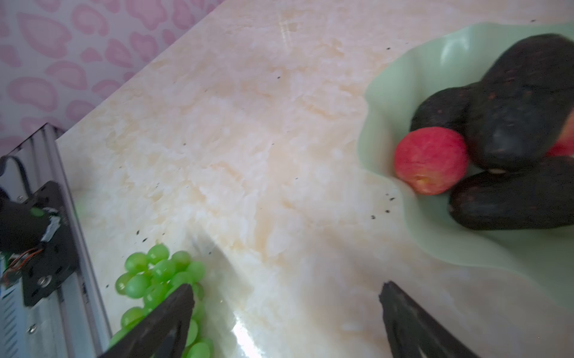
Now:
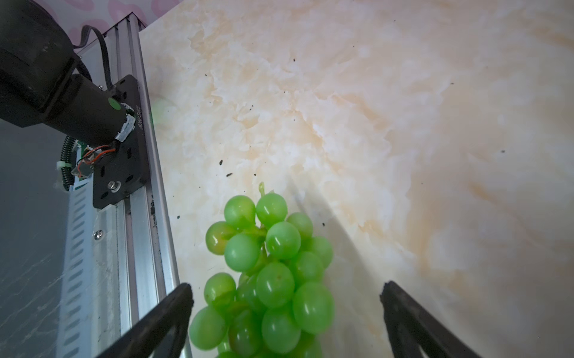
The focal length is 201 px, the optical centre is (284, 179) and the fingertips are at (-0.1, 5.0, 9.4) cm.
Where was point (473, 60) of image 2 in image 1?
[282, 128]
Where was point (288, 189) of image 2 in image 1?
[187, 237]
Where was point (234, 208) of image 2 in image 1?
[131, 261]
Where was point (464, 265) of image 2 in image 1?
[282, 249]
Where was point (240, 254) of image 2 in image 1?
[135, 287]
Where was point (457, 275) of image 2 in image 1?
[280, 256]
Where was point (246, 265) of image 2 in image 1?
[140, 291]
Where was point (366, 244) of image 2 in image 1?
[234, 256]
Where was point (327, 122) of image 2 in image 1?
[208, 183]
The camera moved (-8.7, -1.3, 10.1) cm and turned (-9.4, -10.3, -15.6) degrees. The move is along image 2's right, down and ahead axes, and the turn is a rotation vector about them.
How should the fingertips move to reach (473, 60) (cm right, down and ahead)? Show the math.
Same point in image 1: (282, 128)
Lens distortion: small
With the camera's turn undone = (282, 128) rotated by (9.4, 10.3, 15.6) degrees = (339, 96)
Shift in x = 339 - 473 = -134 px
Pixels from centre = 339 - 284 = 55 px
Depth = (focal length * move right - pixels from centre * move ahead) / shift = (201 * (-8.7) - 55 * 10.1) / (-134) = (-1748.7 - 555.5) / (-134) = -2304.2 / (-134) = 17.2 cm
Right of the camera ~ 16.2 cm
Down from the camera ~ -9.6 cm
Offset = (right, down, depth) - fingertips = (16.2, -9.6, 17.2) - (-0.1, 5.0, 9.4) = (16.3, -14.6, 7.8) cm
If I closed now, would that point be between the fingertips? no
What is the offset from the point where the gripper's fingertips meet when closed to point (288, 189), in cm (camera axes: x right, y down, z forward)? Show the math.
Same point in image 1: (187, 237)
Lens distortion: small
With the camera's turn undone = (187, 237) rotated by (9.4, 10.3, 15.6) degrees = (223, 179)
Shift in x = 223 - 288 = -65 px
Pixels from centre = 223 - 284 = -61 px
Depth = (focal length * move right - pixels from centre * move ahead) / shift = (201 * (-8.7) - (-61) * 10.1) / (-65) = (-1748.7 - (-616.1)) / (-65) = -1132.6 / (-65) = 17.4 cm
Right of the camera = (x - centre x) * depth / focal length = (288 - 284) * 17.4 / 201 = 0.3 cm
Down from the camera = (y - centre y) * depth / focal length = (189 - 179) * 17.4 / 201 = 0.9 cm
Offset = (right, down, depth) - fingertips = (0.3, 0.9, 17.4) - (-0.1, 5.0, 9.4) = (0.4, -4.1, 8.0) cm
If I closed now, would that point be between the fingertips? no
